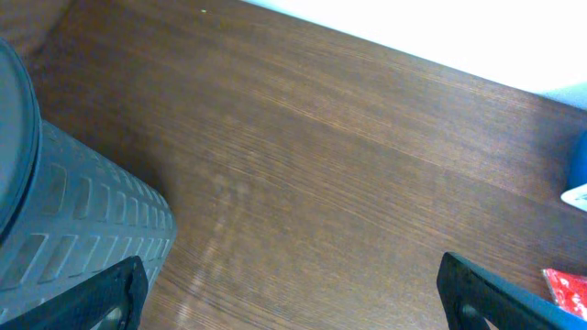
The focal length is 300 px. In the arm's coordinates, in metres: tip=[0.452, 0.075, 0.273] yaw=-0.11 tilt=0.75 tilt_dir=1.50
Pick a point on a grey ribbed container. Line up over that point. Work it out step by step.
Grey ribbed container: pixel (74, 228)
Where the gripper would land: (301, 259)
Offset right in the picture ~ -0.133 m
Offset up in the picture ~ 0.019 m
Picture right, in the arm's axes = (cos(yaw), sin(yaw)) = (cos(-0.11), sin(-0.11)) = (0.994, -0.110)
Picture up, in the arm's axes = (-sin(yaw), cos(yaw)) = (0.110, 0.994)
Move = offset right * picture right + offset up * picture up = -0.133 * (0.994, -0.110) + 0.019 * (0.110, 0.994) = (-0.130, 0.034) m
Goal = tip + move = (0.452, 0.075) + (-0.130, 0.034) = (0.322, 0.109) m
Distance to move = sqrt((-0.130)**2 + 0.034**2) = 0.134 m
Lined up already (within 0.02 m)? 0.134 >= 0.02, so no
